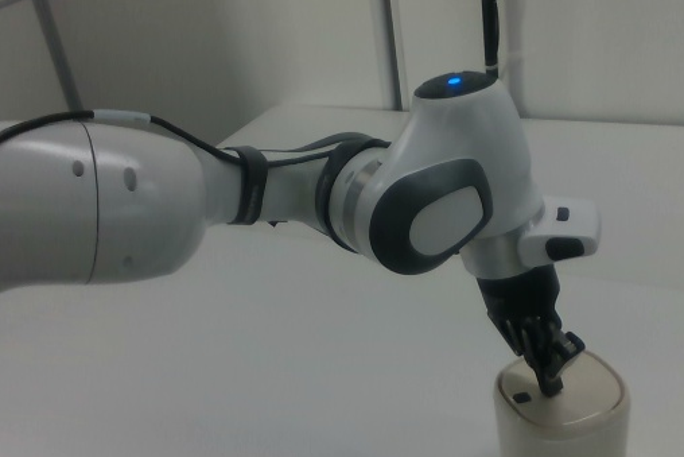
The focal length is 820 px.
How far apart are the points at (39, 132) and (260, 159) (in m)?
0.209
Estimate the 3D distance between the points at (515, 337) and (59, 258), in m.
0.465
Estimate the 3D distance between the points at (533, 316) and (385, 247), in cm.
19.1
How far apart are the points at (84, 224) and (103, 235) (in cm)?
1.3
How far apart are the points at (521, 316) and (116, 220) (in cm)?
39.8
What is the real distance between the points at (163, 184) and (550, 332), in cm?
40.3
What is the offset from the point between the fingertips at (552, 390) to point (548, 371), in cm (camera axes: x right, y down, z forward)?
-1.5, -2.5, -5.2
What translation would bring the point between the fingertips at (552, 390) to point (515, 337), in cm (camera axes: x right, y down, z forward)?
-4.7, -5.8, -4.0
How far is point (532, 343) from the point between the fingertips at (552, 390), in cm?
9.1
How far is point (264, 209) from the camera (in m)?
0.707
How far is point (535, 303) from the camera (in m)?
0.762
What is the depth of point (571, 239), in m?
0.710
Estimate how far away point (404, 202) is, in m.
0.638
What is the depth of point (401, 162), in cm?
65.1
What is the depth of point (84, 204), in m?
0.512
